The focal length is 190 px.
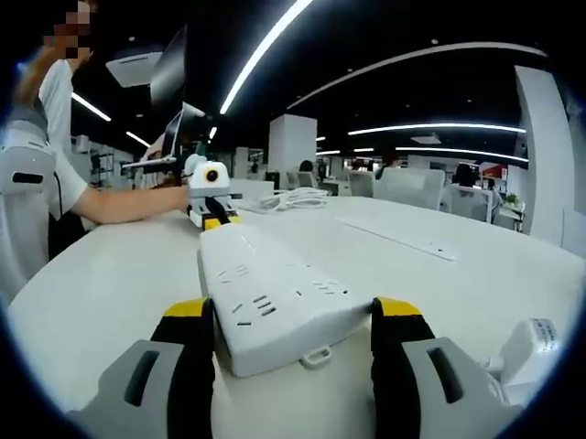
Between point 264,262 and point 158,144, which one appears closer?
point 264,262

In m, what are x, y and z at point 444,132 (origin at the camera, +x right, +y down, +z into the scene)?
(4.005, -2.271, 3.558)

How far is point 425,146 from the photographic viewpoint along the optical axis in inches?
174.90

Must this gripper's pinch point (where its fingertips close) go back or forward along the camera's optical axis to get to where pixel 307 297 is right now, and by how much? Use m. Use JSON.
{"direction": "back", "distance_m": 0.022}

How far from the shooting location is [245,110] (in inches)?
181.99

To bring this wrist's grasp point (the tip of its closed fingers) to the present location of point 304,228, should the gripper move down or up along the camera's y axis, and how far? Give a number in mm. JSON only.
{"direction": "up", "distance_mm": 36}

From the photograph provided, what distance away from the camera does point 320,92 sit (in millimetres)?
3555

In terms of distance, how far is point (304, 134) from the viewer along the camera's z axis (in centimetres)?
495.1

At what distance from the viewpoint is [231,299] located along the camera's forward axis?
0.11 m

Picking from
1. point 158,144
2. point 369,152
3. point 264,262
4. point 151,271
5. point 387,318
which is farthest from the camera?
point 369,152

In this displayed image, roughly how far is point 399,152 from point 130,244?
6.26m

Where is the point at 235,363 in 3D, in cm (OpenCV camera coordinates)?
(-2.8, 7.3, 7.4)

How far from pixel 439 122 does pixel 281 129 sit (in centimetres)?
409.8

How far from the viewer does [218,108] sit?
422.1 centimetres

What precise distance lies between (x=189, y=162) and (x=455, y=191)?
6.094ft

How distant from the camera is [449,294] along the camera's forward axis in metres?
0.14

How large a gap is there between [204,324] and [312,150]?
5.45m

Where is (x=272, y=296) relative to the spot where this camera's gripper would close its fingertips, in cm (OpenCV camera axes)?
(-2.3, -0.9, -2.0)

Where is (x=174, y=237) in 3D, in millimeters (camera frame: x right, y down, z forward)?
(-209, 34, 298)

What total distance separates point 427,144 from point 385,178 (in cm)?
506.0

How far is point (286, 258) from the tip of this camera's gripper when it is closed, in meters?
0.04

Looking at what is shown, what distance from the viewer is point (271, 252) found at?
168 millimetres

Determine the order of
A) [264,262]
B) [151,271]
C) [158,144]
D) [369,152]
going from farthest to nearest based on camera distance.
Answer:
[369,152]
[158,144]
[151,271]
[264,262]

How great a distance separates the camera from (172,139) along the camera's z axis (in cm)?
74.7

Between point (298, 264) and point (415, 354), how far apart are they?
0.357 feet

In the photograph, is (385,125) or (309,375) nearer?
(309,375)
